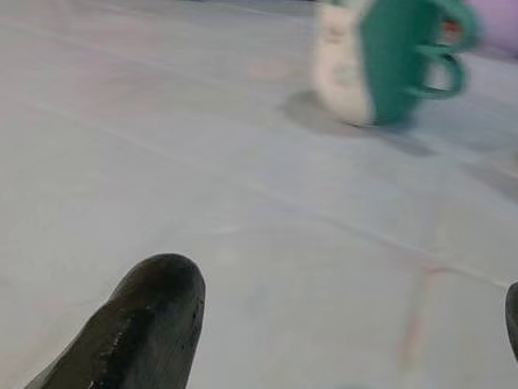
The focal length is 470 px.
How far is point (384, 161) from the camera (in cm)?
27.5
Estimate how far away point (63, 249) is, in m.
0.187
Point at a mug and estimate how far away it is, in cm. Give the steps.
Pixel: (377, 34)
Edge pixels: (314, 52), (460, 52)
Apparent span = 460 − 314 = 146 px
Physical span ≈ 8.8 cm
Distance = focal length × physical span / apparent span = 470 × 8.8 / 146 = 28.3 cm
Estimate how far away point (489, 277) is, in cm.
20.5
